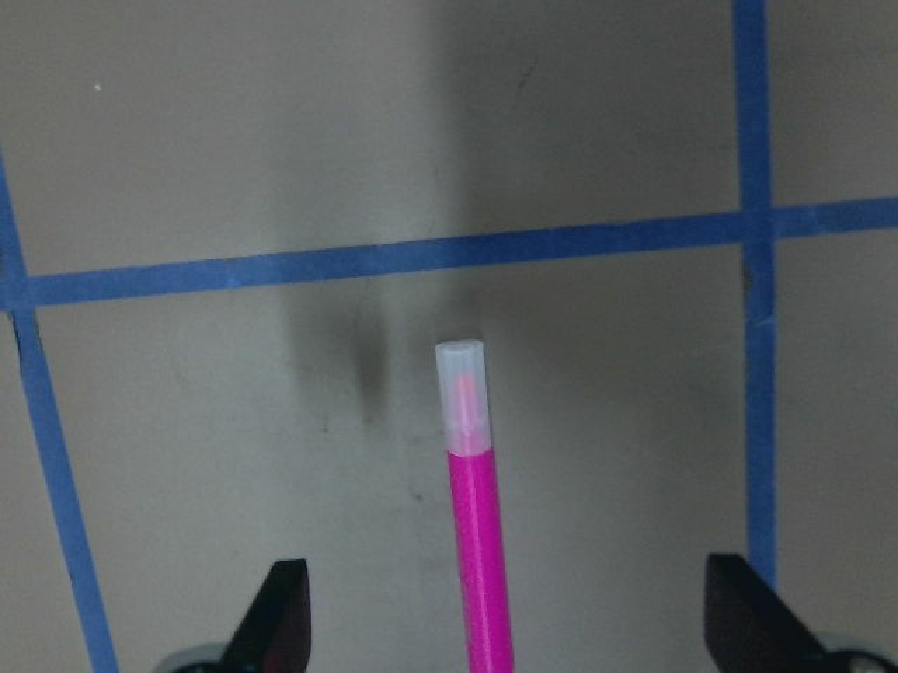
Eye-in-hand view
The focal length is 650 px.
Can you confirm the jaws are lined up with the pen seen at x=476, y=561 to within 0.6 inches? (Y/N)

N.

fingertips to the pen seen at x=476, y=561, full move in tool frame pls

Left 0.2 inches; down 1.0 inches; forward 2.3 inches.

